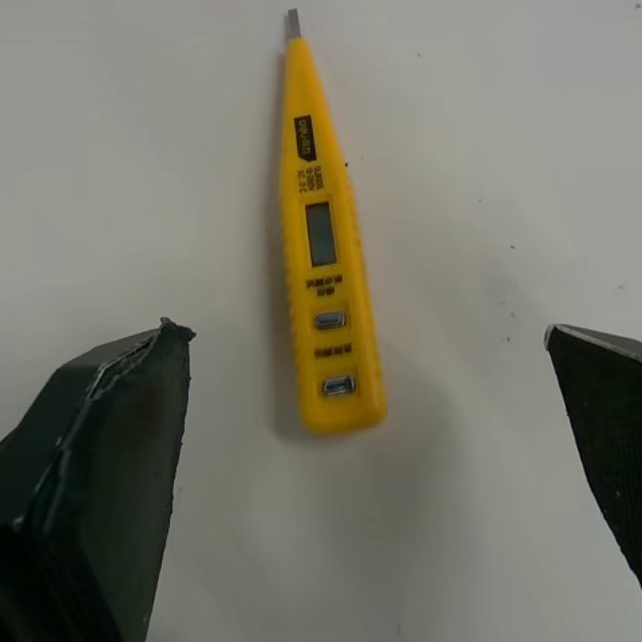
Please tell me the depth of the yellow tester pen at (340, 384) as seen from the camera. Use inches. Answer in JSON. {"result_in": 4.3}
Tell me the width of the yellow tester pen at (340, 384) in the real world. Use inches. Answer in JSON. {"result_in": 0.7}
